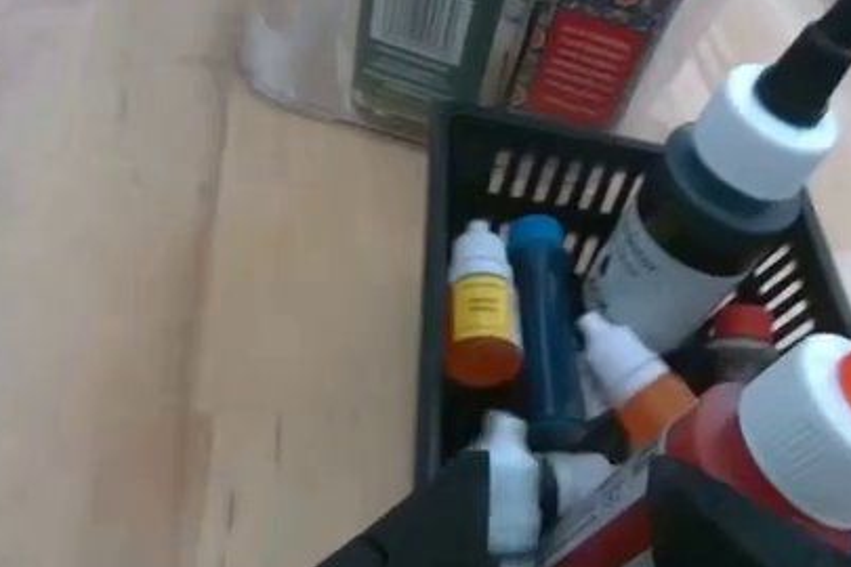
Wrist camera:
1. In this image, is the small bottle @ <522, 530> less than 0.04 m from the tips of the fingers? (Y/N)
Y
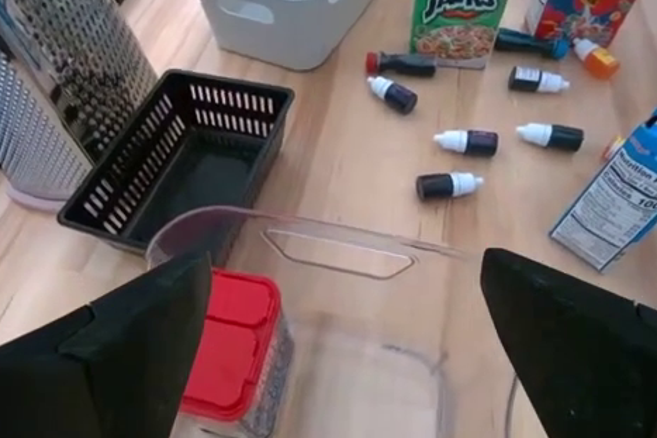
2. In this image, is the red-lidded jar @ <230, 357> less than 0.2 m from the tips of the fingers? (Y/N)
Y
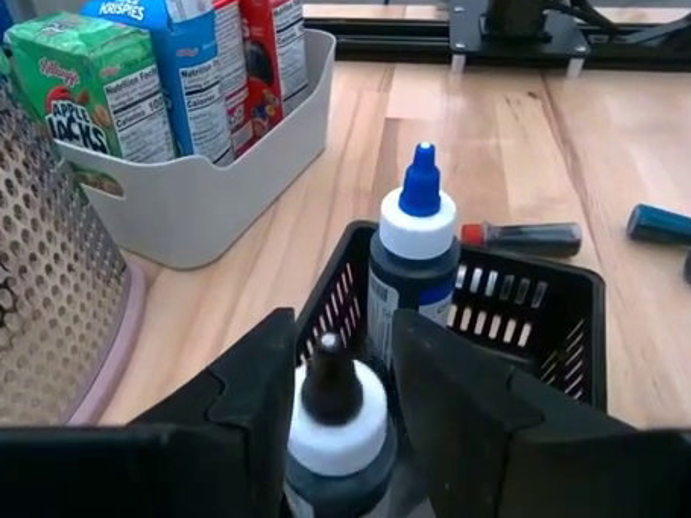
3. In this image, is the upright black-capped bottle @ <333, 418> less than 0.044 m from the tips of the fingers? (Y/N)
Y
